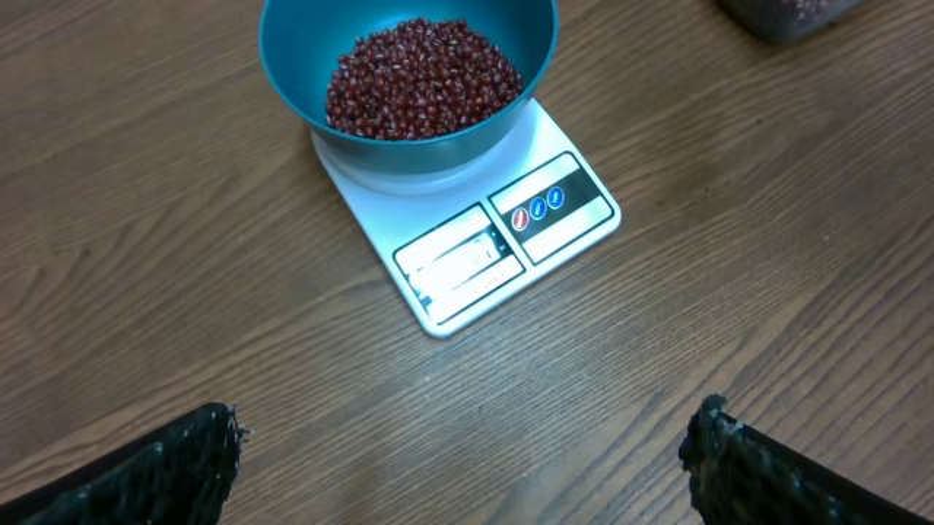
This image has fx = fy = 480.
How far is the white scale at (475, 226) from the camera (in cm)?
33.1
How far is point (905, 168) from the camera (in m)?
0.340
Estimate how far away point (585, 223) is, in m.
0.313
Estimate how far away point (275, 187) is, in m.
0.346
